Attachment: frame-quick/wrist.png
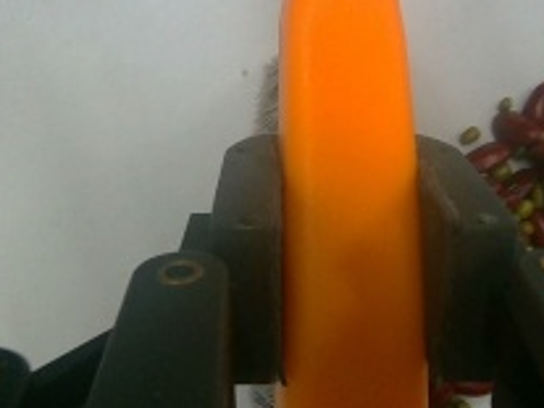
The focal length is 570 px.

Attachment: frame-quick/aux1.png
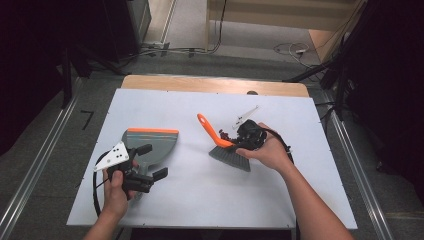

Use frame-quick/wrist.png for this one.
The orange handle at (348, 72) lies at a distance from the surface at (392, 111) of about 0.9 centimetres.
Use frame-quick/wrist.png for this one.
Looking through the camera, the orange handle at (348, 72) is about 7.8 centimetres away.
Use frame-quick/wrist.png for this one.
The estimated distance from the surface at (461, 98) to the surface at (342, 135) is 8.9 centimetres.
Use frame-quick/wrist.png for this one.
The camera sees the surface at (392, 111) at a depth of 8.0 centimetres.
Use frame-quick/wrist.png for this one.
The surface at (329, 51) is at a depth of 7.8 centimetres.
